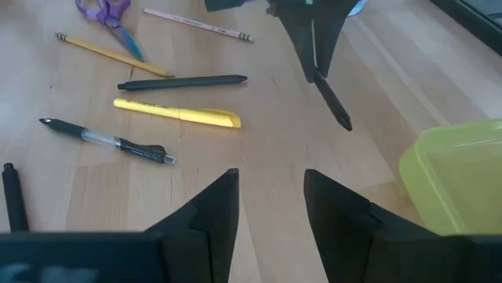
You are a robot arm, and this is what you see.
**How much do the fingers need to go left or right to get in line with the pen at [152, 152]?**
9.8cm to the left to line up with the pen at [152, 152].

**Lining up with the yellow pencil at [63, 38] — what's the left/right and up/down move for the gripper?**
Jog 25.7cm to the left and 6.6cm up.

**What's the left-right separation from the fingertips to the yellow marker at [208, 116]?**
It comes to 5.2cm to the left.

